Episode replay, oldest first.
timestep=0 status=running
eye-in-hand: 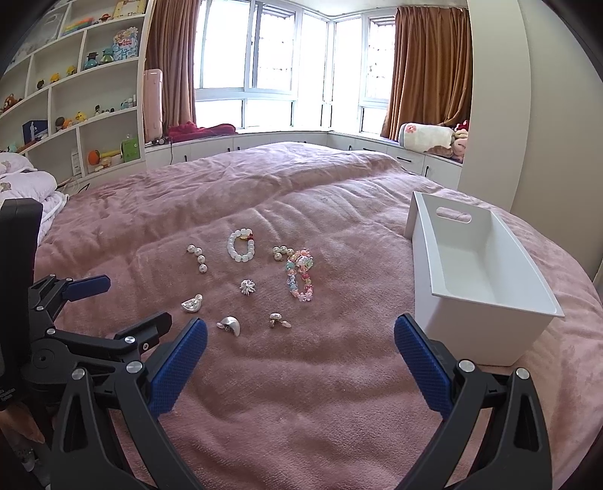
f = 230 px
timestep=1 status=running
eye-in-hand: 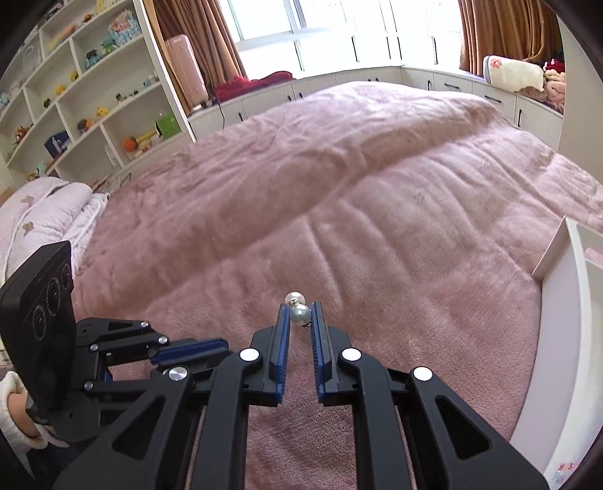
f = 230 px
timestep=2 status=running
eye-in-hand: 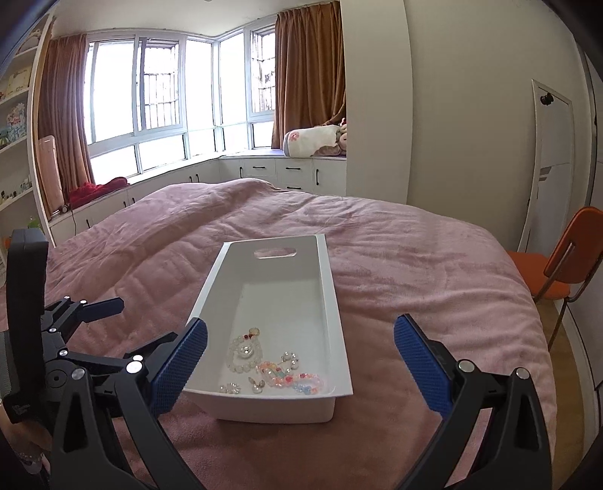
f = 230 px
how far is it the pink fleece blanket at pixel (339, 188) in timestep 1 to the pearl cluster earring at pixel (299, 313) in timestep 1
0.247 metres.
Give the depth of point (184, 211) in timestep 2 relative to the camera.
0.688 metres.
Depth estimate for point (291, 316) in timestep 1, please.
0.120 metres.
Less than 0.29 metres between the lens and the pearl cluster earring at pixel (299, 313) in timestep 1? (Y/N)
Y.
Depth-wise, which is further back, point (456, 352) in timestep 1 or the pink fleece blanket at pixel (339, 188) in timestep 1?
The pink fleece blanket at pixel (339, 188) in timestep 1.
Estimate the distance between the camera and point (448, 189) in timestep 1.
0.267 metres.
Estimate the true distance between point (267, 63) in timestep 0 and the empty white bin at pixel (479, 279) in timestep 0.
2.779 metres.
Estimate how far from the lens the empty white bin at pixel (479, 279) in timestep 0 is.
0.318 metres.
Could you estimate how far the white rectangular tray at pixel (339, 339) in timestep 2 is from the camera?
0.218 metres.
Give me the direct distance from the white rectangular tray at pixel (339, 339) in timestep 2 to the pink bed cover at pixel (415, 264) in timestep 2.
0.334 metres.
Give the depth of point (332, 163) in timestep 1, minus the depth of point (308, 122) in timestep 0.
-2.369 metres.
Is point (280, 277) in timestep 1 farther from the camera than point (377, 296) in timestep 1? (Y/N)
Y.
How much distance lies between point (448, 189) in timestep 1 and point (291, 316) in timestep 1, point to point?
0.283 metres.
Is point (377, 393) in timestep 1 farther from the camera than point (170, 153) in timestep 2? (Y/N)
N.
